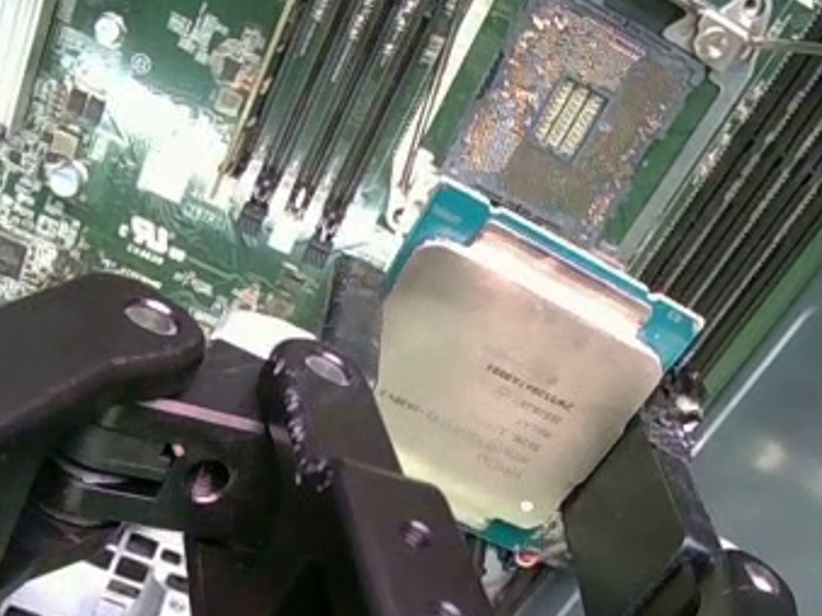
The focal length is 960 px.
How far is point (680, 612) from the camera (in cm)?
12.2
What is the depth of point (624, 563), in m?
0.14
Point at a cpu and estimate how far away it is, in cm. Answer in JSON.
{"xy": [515, 408], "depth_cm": 14.8}
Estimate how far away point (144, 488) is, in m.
0.10
